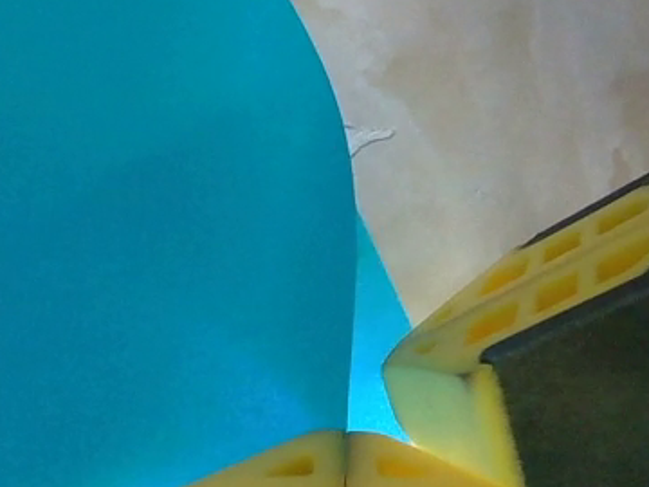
What's the depth to the table @ (496,6)?
Answer:
Approximately 0.153 meters
Say how far the table @ (496,6) is from the spot at pixel (253,388).
Answer:
Approximately 0.096 meters
Is the spot at pixel (610,226) more remote from the camera than the spot at pixel (366,192)? (yes/no)
Answer:
No
How far away does the spot at pixel (586,82) sit from the point where this was shot?
Answer:
Approximately 0.166 meters
